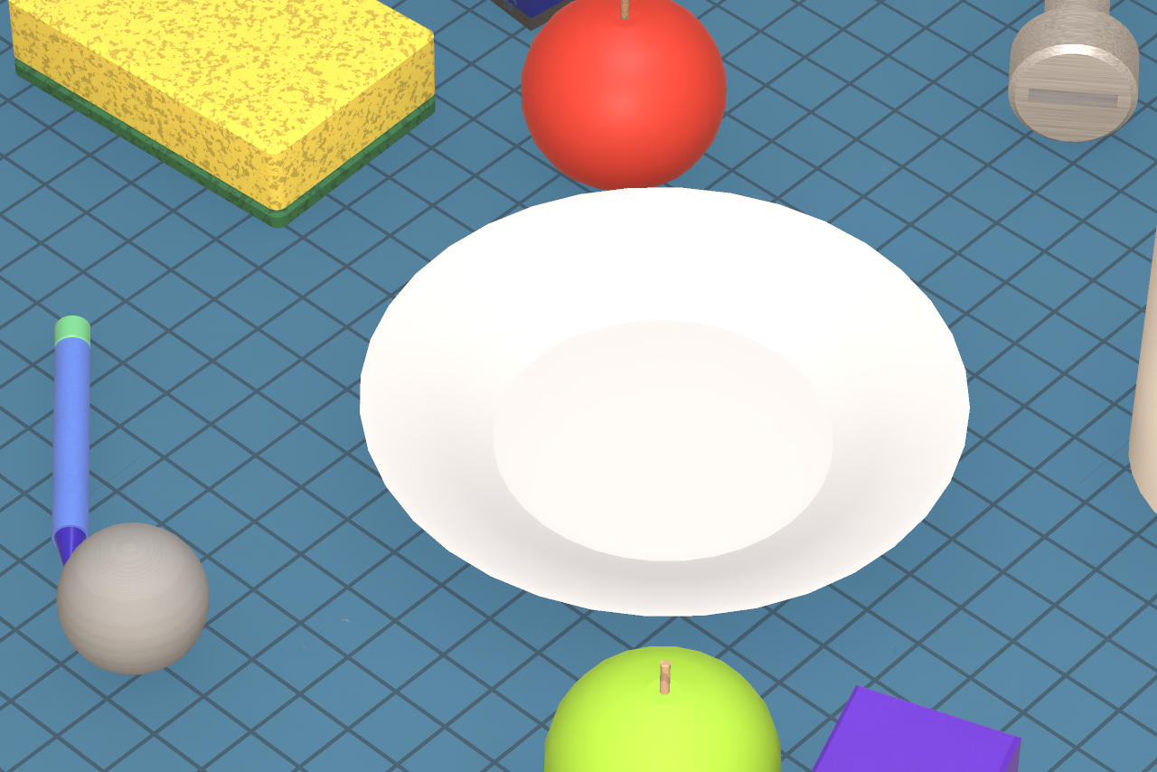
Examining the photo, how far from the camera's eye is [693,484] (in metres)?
1.251

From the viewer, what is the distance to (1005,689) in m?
1.205

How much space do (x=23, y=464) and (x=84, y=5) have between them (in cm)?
16.1

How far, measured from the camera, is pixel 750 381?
1.280 meters

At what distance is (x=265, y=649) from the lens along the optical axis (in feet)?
3.979

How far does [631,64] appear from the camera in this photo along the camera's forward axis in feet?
4.278

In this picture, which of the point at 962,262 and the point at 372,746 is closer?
the point at 372,746

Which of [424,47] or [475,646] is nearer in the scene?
[475,646]

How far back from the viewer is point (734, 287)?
1.299 meters

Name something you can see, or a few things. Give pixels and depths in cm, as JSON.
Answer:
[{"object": "pen", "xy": [70, 435], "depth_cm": 125.5}, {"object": "plate", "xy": [664, 401], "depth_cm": 127.4}]

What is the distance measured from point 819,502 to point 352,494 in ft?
0.418

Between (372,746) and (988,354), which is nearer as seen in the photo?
(372,746)

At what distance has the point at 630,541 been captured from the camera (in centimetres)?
123.6

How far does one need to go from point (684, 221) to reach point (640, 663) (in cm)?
20.4

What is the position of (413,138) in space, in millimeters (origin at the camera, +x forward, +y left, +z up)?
(1358, 49, 73)

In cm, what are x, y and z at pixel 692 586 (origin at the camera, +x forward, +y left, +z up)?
(121.3, -3.0, -5.3)

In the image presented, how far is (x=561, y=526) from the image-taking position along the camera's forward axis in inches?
48.82

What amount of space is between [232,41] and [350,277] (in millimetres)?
82
